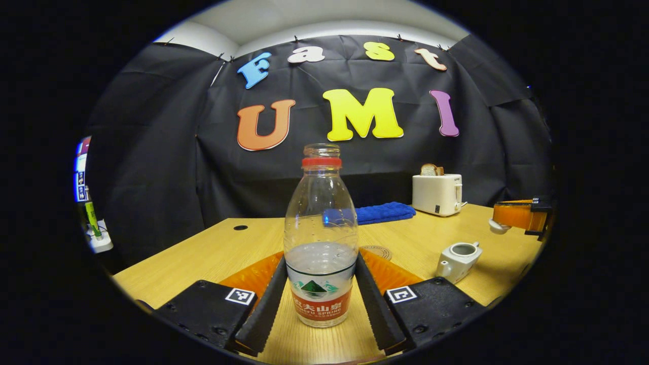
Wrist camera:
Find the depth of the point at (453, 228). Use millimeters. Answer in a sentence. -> The z-distance from the camera to the point at (453, 228) is 326 mm.
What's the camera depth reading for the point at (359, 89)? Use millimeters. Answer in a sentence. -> Relative to the camera, the point at (359, 89) sits at a depth of 628 mm.
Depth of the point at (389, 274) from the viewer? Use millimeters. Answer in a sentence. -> From the viewpoint of this photo, the point at (389, 274) is 92 mm away.
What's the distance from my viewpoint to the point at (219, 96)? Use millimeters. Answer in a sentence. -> The camera is separated from the point at (219, 96) by 636 mm.
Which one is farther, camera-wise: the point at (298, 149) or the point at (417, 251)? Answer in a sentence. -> Comparing the point at (298, 149) with the point at (417, 251), the object at greater depth is the point at (298, 149).
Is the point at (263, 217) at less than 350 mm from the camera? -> Nope
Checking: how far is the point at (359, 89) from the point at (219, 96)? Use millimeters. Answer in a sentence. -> A string stretched from the point at (359, 89) to the point at (219, 96) would measure 757 mm.
